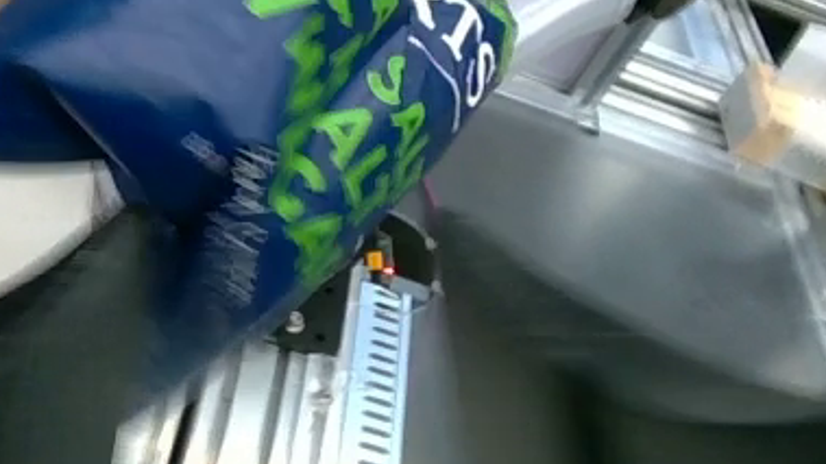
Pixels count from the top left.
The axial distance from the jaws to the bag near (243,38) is 1.6 cm.
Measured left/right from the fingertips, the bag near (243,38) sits 0.8 cm left.
